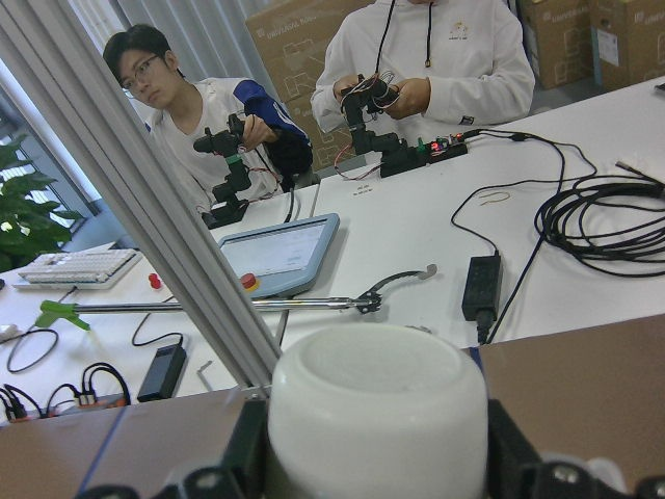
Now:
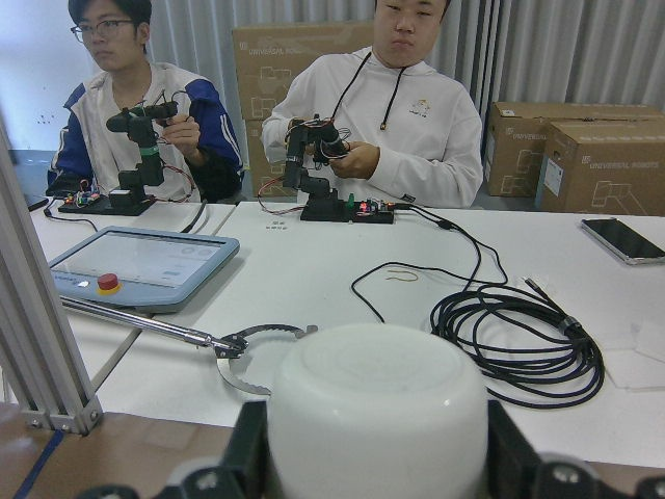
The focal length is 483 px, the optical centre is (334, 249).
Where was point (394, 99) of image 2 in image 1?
[431, 33]
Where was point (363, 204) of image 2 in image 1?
[433, 144]
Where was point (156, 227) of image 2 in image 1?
[262, 225]
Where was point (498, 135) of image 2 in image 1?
[536, 25]
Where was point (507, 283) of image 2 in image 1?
[597, 172]
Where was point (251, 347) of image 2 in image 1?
[385, 298]
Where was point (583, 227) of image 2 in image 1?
[658, 92]
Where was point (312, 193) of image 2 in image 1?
[384, 151]
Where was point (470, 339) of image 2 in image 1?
[578, 233]
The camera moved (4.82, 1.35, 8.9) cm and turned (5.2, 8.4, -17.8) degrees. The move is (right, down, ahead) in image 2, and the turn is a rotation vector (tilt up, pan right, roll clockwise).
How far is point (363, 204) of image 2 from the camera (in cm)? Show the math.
In image 1: (433, 144)
Lens distortion: small
With the camera's turn undone = (433, 144) rotated by (-5.2, -8.4, 17.8) degrees = (381, 214)
Shift in x = 381 − 363 = 18 px
Pixels from centre = 381 − 334 = 47 px
Depth = (focal length × move right − pixels from centre × move ahead) / shift = (483 × 4.82 − 47 × 8.9) / 18 = (2328.06 − 418.3) / 18 = 1909.76 / 18 = 106.1 cm
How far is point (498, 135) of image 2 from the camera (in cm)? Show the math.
In image 1: (536, 25)
Lens distortion: small
With the camera's turn undone = (536, 25) rotated by (-5.2, -8.4, 17.8) degrees = (500, 141)
Shift in y = 141 − 135 = 6 px, too small to triangulate
Depth by eye ≈ 276.3 cm
